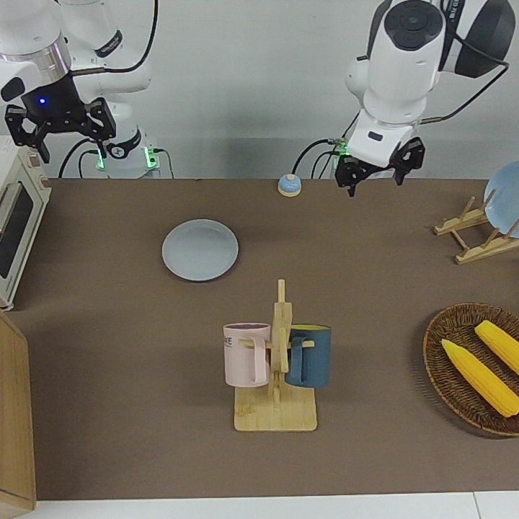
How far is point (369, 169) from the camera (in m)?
0.755
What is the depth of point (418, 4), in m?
0.529
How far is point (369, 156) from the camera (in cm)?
63.7
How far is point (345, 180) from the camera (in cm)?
77.2
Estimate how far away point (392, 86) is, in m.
0.568
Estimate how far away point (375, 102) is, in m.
0.614
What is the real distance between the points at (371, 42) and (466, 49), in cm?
12.3
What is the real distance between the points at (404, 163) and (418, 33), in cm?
29.9
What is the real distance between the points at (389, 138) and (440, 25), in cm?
15.3
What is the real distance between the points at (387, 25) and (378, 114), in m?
0.120
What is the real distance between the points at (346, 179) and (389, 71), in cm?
23.8
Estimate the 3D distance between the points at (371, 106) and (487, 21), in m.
0.168
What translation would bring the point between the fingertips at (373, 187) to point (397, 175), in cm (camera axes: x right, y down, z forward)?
4.1, -2.1, -1.4
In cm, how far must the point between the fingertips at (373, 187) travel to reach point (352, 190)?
5.6
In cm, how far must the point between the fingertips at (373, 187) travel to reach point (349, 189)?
5.8
